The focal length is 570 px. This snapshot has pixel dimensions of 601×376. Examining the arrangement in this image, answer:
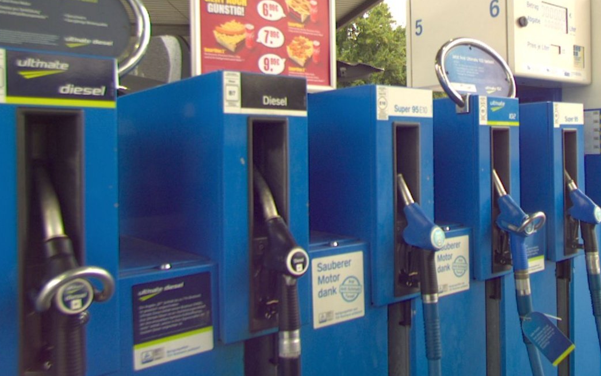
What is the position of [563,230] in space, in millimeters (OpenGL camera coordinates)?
(5166, -821, -10708)

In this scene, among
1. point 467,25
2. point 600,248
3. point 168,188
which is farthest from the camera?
point 600,248

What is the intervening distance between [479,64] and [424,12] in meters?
0.48

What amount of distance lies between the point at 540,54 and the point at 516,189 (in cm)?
2381

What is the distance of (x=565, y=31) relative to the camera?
1678 mm

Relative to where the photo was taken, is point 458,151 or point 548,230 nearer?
point 458,151

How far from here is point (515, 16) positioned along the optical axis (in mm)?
1848

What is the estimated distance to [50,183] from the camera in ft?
5.08

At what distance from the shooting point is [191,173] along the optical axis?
7.37ft

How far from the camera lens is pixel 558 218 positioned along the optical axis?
1258 cm

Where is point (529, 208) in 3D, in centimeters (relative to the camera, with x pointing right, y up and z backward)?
(624, -57, -1494)

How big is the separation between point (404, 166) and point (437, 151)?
0.50 feet

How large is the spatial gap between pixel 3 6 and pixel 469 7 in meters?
15.4

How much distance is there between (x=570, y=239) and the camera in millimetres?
9748

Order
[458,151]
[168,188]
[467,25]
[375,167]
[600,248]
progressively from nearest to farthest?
[458,151] < [467,25] < [375,167] < [168,188] < [600,248]

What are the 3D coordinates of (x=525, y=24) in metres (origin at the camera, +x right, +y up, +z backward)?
(0.79, 0.55, -1.90)

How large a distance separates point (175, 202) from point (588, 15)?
1840 mm

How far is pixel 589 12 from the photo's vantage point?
202 cm

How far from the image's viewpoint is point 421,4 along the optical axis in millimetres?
2154

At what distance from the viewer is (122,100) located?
1.06m

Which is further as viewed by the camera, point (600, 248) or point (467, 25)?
point (600, 248)

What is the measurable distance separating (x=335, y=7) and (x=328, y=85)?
0.26 m

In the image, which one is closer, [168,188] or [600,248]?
[168,188]
